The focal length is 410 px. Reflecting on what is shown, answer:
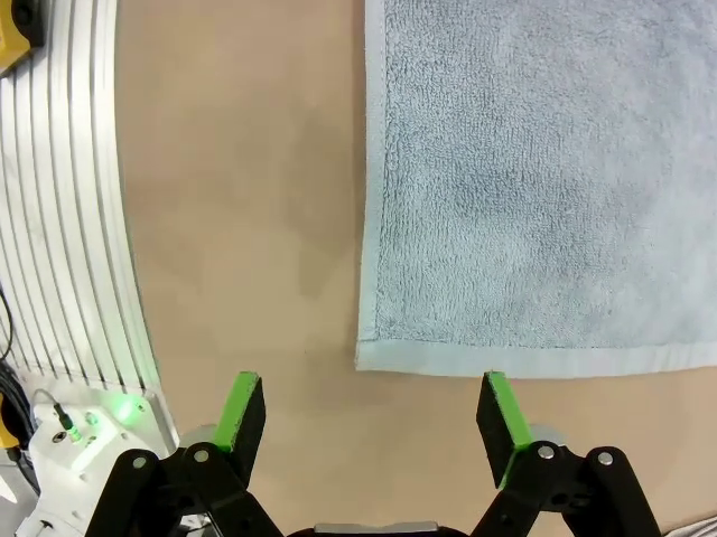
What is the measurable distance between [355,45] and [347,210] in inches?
2.55

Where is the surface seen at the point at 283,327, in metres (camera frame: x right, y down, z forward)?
(-0.034, 0.022, 0.179)

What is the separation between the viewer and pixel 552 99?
0.442ft

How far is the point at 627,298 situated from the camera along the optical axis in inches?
6.35

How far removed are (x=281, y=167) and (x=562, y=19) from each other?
0.421 feet

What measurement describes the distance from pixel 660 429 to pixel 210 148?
0.29 meters

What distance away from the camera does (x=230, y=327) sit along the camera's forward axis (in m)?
0.18

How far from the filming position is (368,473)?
0.691 ft

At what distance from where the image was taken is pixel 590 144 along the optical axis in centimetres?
13.9

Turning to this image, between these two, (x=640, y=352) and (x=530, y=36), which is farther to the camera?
(x=640, y=352)

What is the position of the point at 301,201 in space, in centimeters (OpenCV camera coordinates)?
(-2.3, -3.0, 15.8)

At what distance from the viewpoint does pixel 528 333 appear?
0.17 meters

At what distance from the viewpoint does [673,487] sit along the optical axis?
212 mm

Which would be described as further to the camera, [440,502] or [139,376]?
[139,376]

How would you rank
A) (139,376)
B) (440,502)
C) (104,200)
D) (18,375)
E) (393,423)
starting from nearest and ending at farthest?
(393,423), (440,502), (104,200), (139,376), (18,375)

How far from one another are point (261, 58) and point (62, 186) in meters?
0.30

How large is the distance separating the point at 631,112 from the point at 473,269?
0.320 ft

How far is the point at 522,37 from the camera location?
12.7 centimetres

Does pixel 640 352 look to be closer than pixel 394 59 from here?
No

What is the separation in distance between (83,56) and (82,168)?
0.345ft

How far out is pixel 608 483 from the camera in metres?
0.07

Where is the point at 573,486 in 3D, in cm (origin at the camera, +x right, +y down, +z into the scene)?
(5.3, 5.2, 8.3)

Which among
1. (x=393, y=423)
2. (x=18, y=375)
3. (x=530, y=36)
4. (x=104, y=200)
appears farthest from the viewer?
(x=18, y=375)
